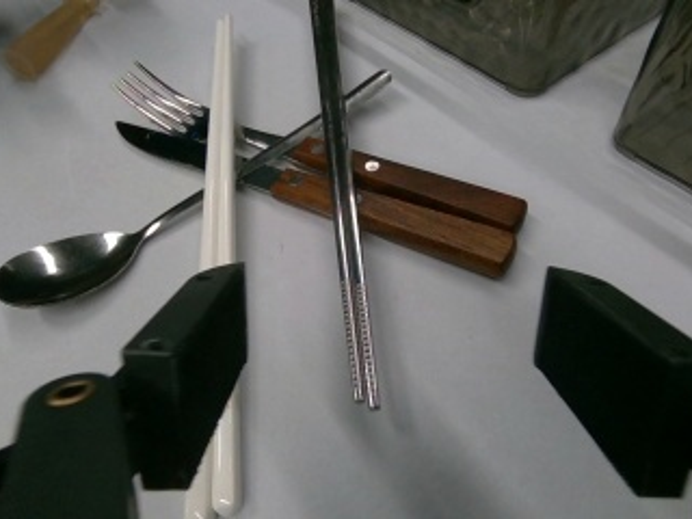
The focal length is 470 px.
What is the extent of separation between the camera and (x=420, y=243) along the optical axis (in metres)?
0.17

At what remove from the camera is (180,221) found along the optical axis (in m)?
0.20

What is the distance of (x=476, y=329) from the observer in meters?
0.15

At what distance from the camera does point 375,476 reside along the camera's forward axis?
0.433ft

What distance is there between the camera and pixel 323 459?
0.448 ft

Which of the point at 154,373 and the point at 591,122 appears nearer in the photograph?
the point at 154,373

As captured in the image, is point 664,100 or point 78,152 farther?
point 78,152

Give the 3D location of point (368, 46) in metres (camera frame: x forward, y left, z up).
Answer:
(0.252, -0.012, 0.115)

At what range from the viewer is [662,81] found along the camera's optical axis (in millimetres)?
162

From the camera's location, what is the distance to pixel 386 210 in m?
0.17

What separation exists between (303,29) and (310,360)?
20.4 centimetres

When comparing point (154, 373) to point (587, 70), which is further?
point (587, 70)

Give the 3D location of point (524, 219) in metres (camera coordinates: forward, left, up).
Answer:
(0.169, -0.064, 0.014)

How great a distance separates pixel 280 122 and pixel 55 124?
12.8cm

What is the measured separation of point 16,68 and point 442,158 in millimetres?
257

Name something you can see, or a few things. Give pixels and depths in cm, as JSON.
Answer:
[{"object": "white chopsticks", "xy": [221, 236], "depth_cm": 17.7}, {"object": "steel chopsticks", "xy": [349, 204], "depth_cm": 17.7}]

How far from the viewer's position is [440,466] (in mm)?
131

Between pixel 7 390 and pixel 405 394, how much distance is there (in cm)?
13.9
